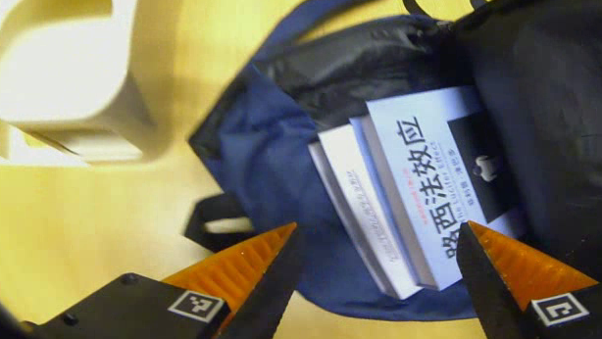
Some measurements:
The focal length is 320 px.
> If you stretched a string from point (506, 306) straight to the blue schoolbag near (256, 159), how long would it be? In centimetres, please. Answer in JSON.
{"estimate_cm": 20.1}
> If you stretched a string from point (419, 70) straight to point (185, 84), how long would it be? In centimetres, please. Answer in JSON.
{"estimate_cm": 21.8}
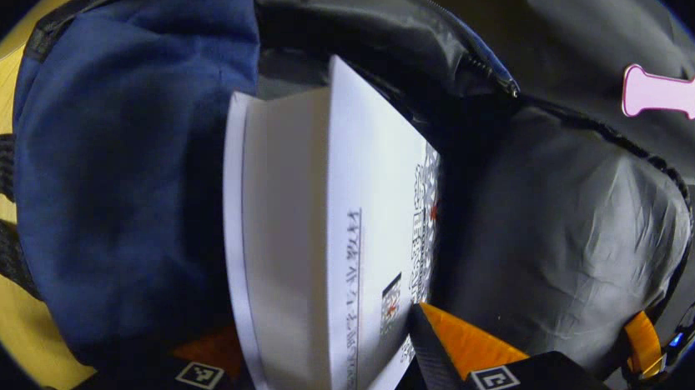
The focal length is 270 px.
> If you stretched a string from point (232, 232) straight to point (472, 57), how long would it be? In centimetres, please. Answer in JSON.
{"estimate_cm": 17.2}
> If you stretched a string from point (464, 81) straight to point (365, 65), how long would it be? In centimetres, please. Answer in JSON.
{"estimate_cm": 6.9}
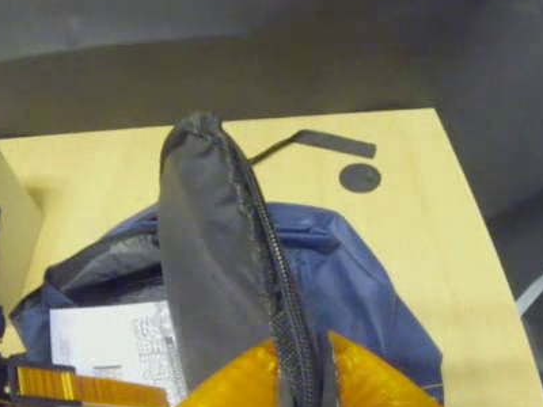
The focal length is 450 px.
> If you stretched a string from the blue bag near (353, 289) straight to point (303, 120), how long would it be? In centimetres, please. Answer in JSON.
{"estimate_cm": 38.3}
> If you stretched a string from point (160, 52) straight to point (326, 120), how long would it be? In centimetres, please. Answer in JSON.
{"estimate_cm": 28.5}
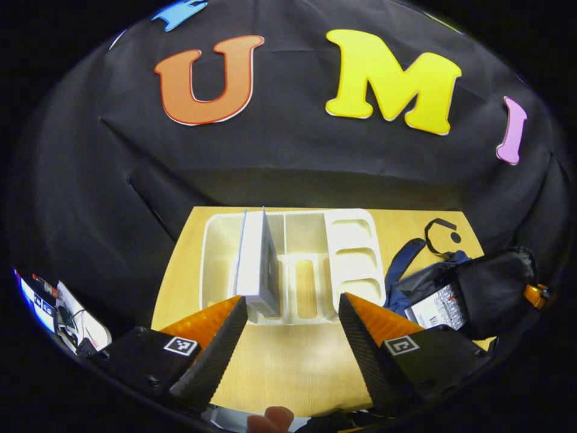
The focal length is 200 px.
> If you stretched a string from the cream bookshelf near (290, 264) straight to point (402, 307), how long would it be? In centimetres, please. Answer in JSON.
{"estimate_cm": 33.0}
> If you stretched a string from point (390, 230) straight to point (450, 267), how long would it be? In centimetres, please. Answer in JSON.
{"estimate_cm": 25.3}
